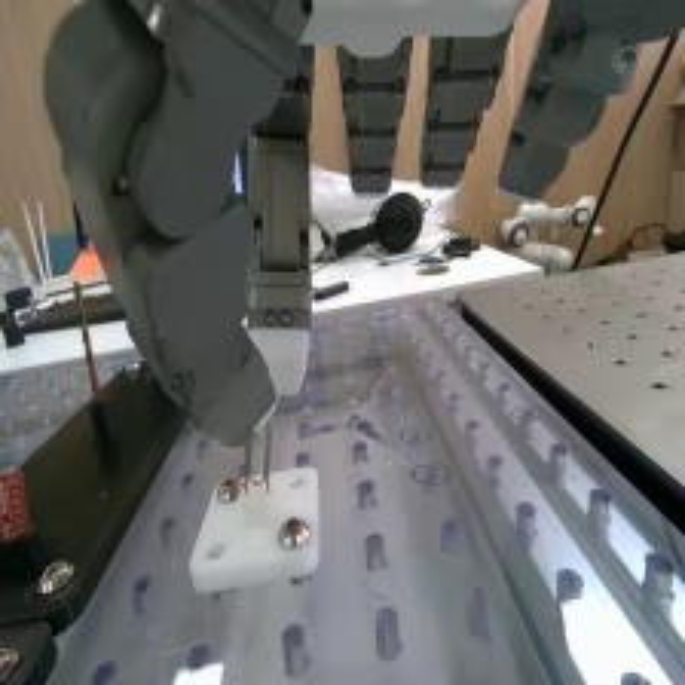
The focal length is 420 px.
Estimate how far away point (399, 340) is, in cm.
28.6
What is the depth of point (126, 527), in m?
0.15
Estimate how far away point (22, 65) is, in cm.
231.8
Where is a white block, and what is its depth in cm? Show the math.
Pixel: (255, 564)
Endpoints: (197, 540), (318, 520)
Size in pixels = √((318 - 197)² + (540 - 520)²) = 123 px
True size ≈ 3.9 cm
Distance = focal length × true size / size in pixels = 420 × 3.9 / 123 = 13.3 cm
